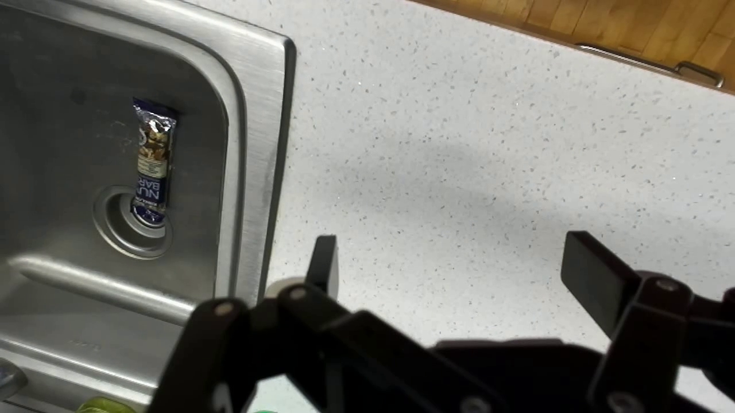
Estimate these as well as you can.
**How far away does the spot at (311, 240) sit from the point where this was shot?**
Roughly 36.9 cm.

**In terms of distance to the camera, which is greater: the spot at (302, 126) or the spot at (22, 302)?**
The spot at (22, 302).

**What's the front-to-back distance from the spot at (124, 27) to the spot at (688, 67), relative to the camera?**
Roughly 71.0 cm.

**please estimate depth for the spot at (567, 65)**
Roughly 27.0 cm.

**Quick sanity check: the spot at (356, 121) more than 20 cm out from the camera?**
Yep.

